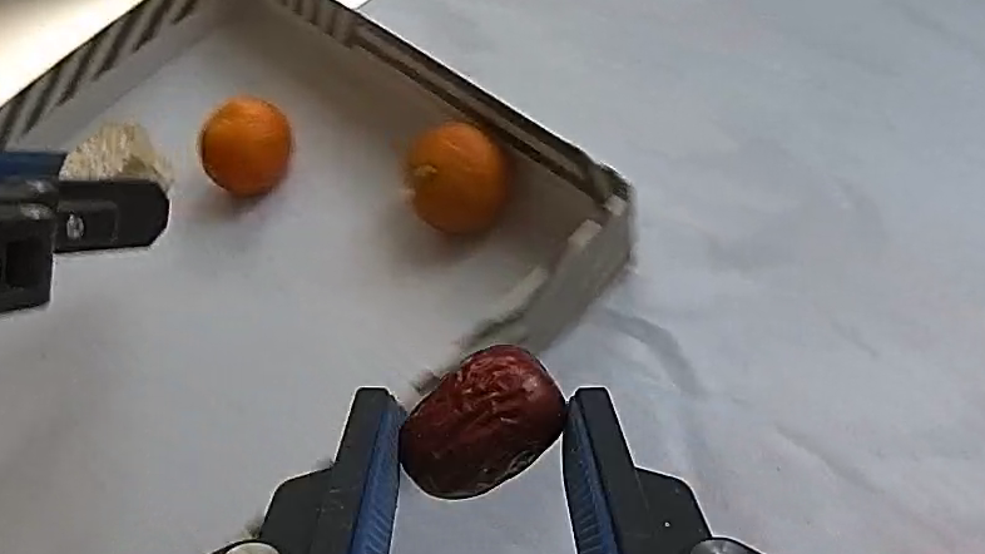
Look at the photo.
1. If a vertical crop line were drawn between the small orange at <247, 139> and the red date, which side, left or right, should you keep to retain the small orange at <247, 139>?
Left
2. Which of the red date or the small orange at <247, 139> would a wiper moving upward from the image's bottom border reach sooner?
The red date
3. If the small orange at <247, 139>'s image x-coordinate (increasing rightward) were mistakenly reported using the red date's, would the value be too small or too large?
Too large
